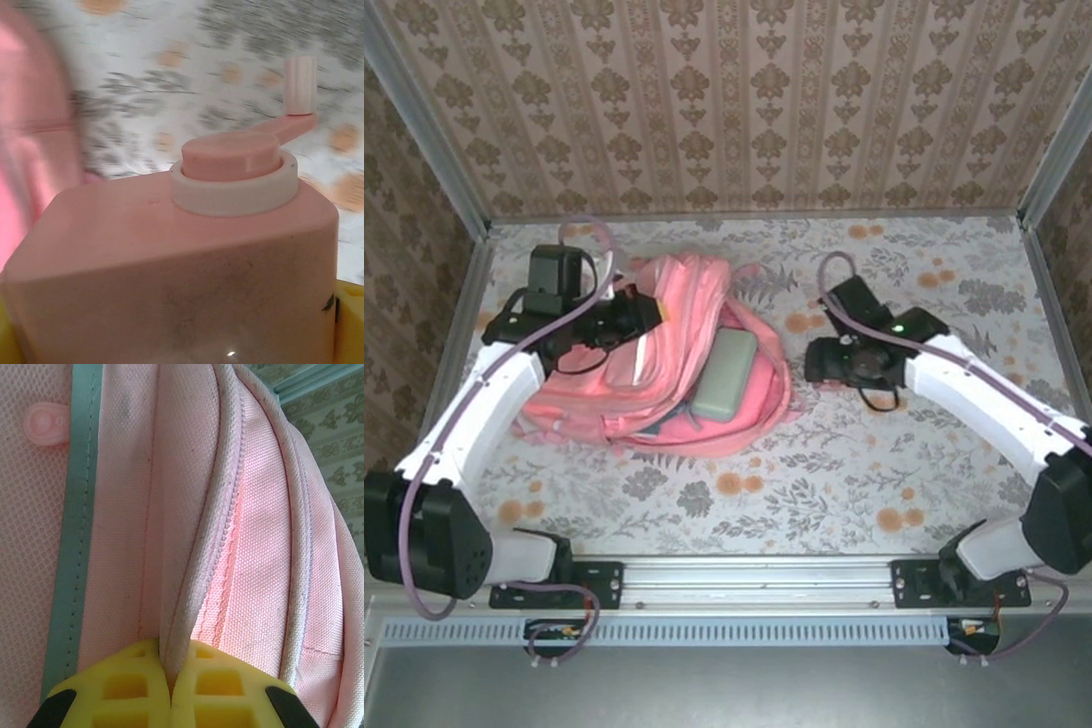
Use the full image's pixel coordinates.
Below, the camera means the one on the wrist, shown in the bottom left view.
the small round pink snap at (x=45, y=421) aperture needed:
0.6 inches
